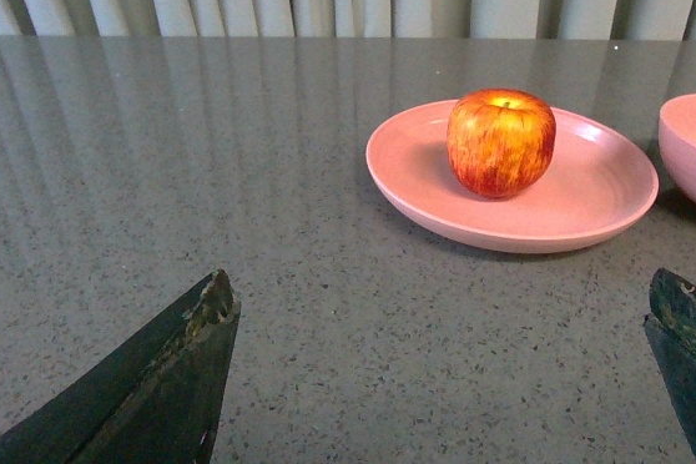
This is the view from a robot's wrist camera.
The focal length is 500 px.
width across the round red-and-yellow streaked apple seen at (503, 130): 0.066 m
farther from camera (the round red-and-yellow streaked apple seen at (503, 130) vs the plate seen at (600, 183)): the plate
